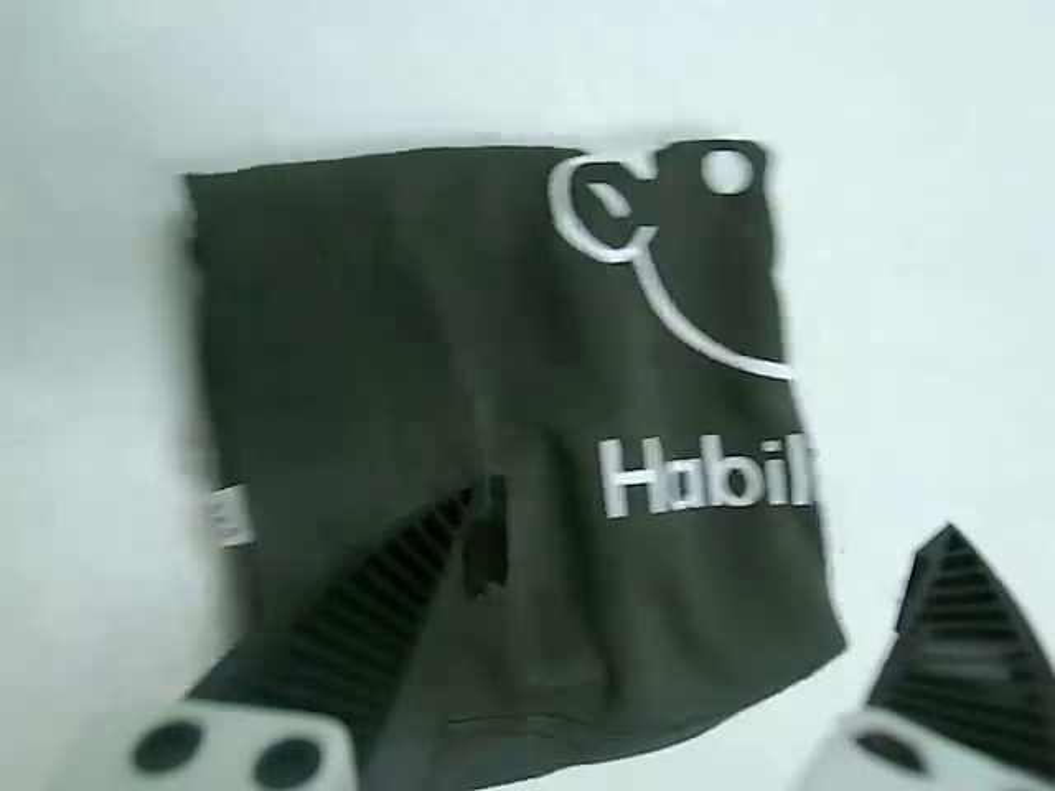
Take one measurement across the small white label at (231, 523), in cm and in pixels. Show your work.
Physical size ≈ 1.5 cm
Opposite edges: (223, 489), (236, 544)
Size in the image = √((236 - 223)² + (544 - 489)²) = 57 px
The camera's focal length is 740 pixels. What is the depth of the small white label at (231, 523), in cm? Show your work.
Depth = focal length · physical size / size in the image = 740 · 1.5 / 57 = 19.5 cm
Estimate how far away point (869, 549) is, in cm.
22.7
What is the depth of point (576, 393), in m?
0.20
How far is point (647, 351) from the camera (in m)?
0.20
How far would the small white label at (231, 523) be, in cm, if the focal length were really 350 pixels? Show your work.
Depth = focal length · physical size / size in the image = 350 · 1.5 / 57 = 9.2 cm
